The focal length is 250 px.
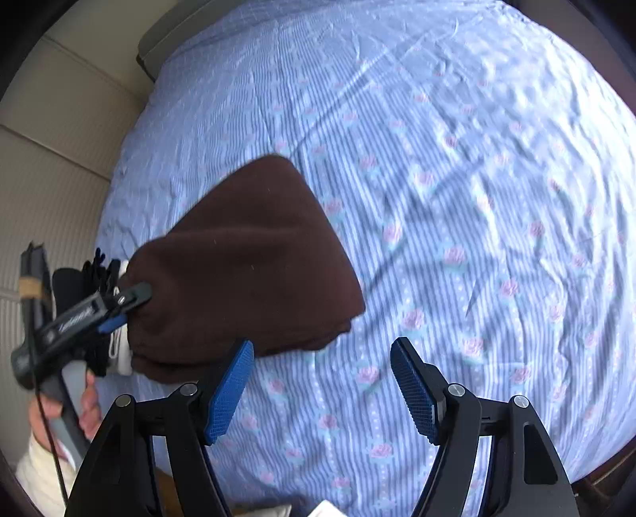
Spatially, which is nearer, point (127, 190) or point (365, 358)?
point (365, 358)

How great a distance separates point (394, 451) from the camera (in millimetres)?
194

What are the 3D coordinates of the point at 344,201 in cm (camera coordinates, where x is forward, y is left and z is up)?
(28.1, -3.0, 8.3)

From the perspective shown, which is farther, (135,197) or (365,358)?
(135,197)

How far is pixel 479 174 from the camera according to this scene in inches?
8.98

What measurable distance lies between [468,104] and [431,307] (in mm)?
292

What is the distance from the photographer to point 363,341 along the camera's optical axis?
9.68 inches

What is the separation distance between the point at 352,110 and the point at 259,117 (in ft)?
0.546

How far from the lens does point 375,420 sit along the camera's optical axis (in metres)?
0.214

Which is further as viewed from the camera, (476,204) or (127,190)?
(127,190)

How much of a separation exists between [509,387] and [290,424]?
24.2 centimetres

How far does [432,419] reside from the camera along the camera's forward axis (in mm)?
65

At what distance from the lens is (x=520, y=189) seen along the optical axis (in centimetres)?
20.5

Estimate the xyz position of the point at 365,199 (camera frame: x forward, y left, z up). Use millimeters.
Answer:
(273, -53, 84)

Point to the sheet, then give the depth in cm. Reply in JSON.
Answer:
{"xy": [477, 199], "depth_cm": 22.6}

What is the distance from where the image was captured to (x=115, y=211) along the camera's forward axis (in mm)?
539

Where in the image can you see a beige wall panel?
[52, 167]

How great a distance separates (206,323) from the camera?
0.232 m

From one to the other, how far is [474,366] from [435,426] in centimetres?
18.2
